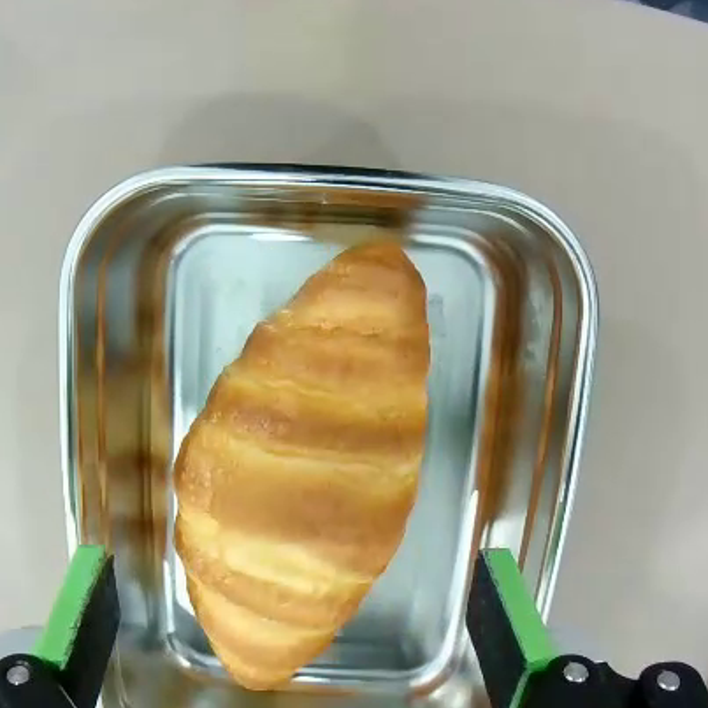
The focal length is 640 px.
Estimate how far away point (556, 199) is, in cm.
18.4
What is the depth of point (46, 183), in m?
0.19
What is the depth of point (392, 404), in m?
0.17
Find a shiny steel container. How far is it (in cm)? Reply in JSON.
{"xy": [183, 255], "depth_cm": 19.2}
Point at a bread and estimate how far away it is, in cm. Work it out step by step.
Location: (296, 475)
Edge pixels: (208, 402), (409, 515)
Size in the image = √((409 - 208)² + (515 - 402)²) = 231 px
Real size ≈ 6.4 cm
Distance from the camera = focal length · real size / size in the image = 640 · 6.4 / 231 = 17.7 cm
